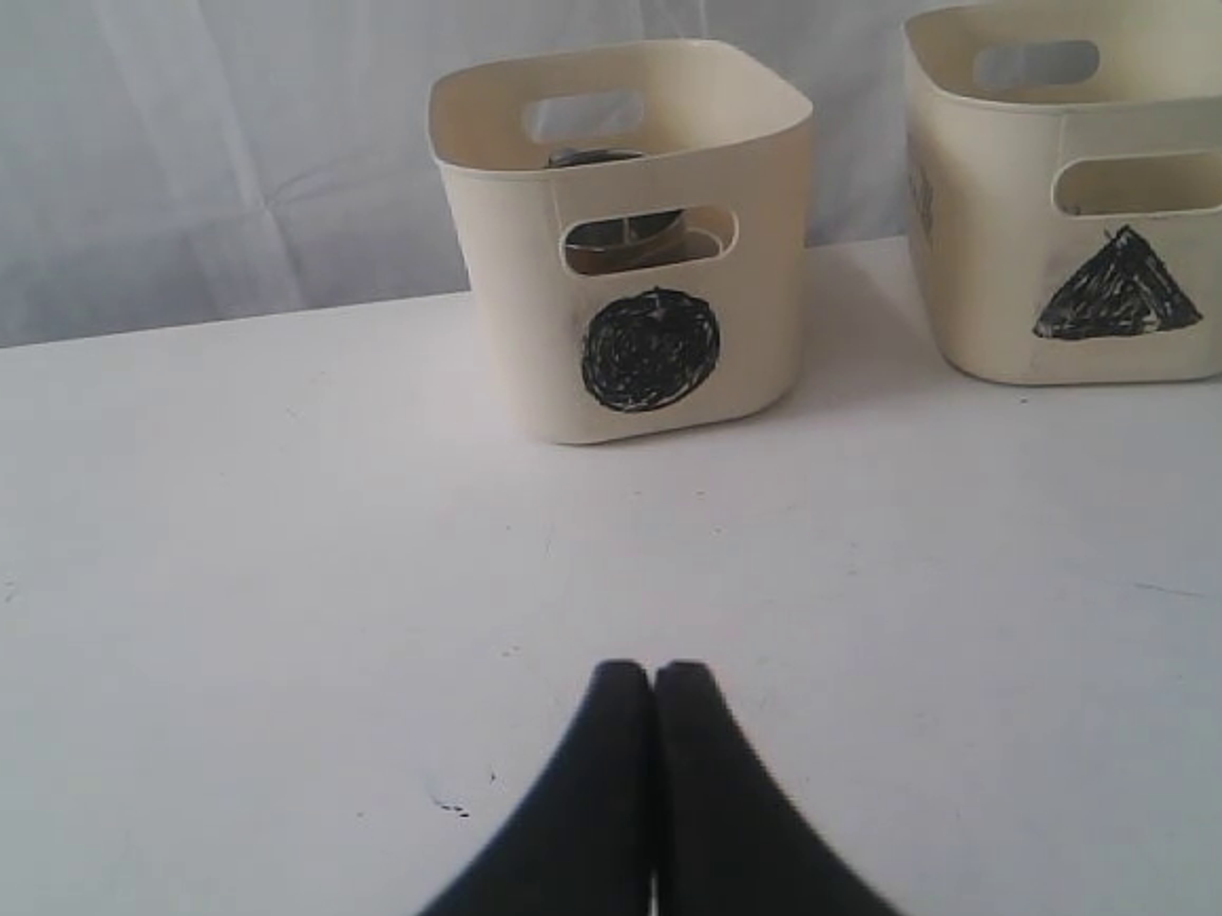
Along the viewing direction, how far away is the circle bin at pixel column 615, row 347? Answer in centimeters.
48.6 centimeters.

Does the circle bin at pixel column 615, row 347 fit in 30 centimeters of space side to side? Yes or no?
Yes.

